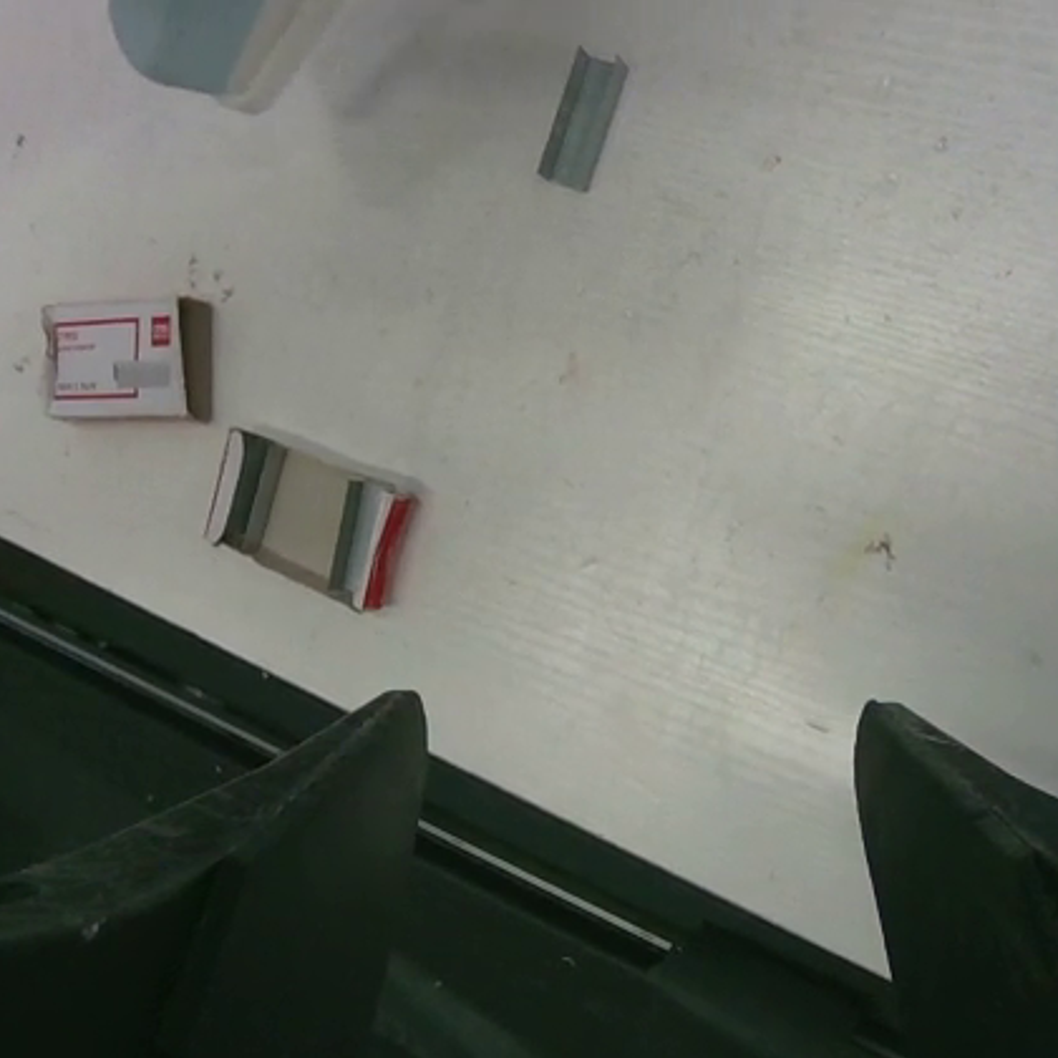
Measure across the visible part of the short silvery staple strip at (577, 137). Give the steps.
Actual size: about 3.6 cm
Edges: (561, 186), (603, 59)
Apparent size = sqrt((603 - 561)^2 + (186 - 59)^2) = 134 px
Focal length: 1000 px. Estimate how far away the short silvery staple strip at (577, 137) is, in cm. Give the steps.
Depth = focal length * actual size / apparent size = 1000 * 3.6 / 134 = 26.9 cm
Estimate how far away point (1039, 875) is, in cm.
8.1
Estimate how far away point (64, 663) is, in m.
0.368
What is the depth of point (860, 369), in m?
0.253
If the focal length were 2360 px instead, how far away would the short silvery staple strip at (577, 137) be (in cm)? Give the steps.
Depth = focal length * actual size / apparent size = 2360 * 3.6 / 134 = 63.4 cm
